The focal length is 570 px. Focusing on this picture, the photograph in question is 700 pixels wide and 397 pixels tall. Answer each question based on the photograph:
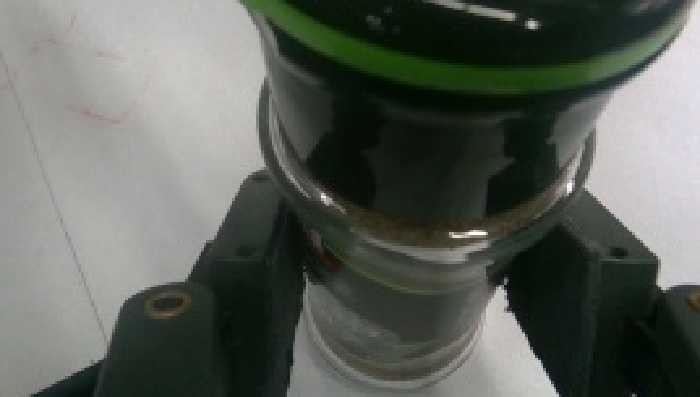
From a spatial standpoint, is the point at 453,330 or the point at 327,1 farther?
the point at 453,330

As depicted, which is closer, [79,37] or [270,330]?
[270,330]

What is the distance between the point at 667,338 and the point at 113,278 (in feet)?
0.406

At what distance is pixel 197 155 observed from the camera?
0.161 metres

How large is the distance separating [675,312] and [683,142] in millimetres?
118

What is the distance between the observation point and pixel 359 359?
0.098 meters

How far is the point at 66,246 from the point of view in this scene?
0.148 metres

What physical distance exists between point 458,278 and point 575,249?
22 millimetres

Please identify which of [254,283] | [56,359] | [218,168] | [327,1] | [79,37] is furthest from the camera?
[79,37]

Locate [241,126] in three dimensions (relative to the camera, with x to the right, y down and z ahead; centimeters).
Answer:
(-3.2, -2.1, 16.6)

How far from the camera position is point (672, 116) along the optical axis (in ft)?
0.545

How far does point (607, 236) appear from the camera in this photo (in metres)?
0.075

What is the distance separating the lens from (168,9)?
0.624ft

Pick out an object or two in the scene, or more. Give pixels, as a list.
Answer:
- small glass jar (395,306)

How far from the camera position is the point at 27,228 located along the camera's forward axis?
5.91 inches

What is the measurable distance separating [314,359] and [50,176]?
3.63 inches

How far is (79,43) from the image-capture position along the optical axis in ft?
0.600

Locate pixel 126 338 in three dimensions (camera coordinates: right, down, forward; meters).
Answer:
(-0.023, 0.014, 0.059)
